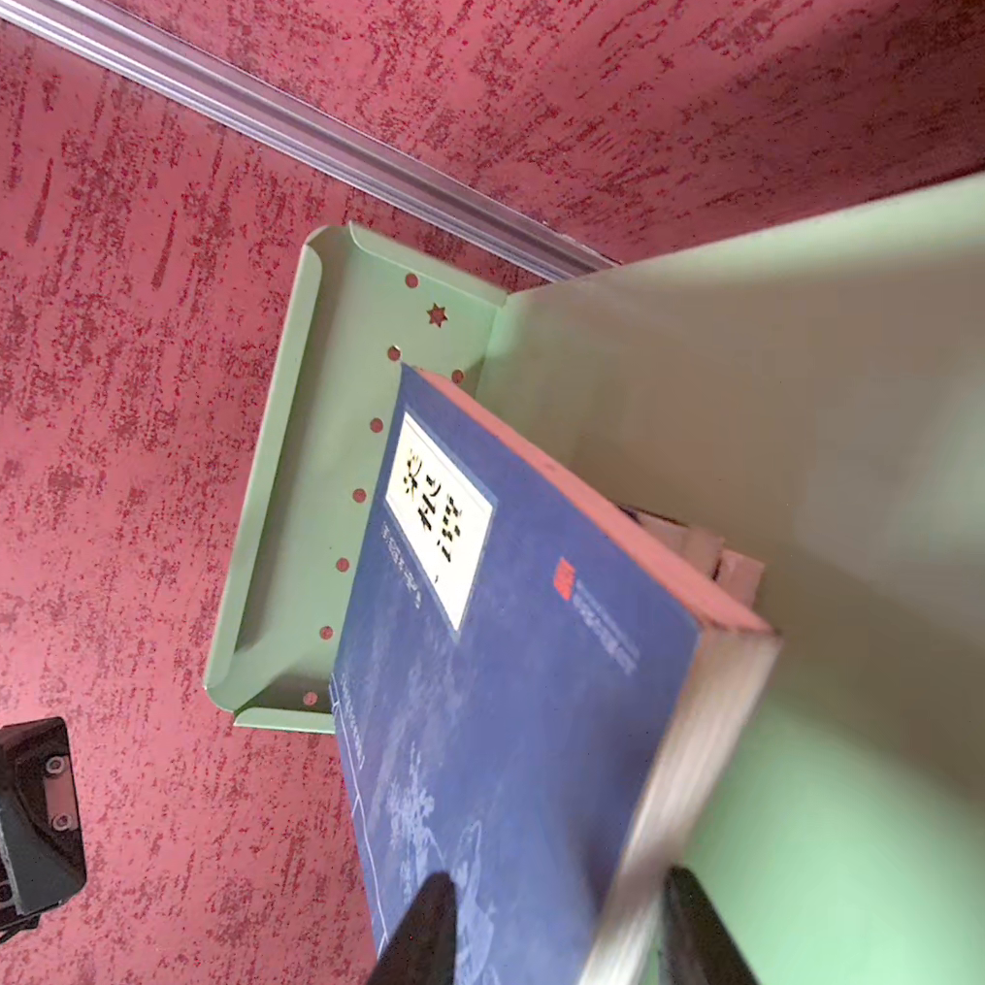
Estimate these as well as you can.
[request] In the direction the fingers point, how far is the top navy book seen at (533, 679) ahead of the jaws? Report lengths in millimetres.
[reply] 28 mm
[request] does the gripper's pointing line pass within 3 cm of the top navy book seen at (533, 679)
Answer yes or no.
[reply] yes
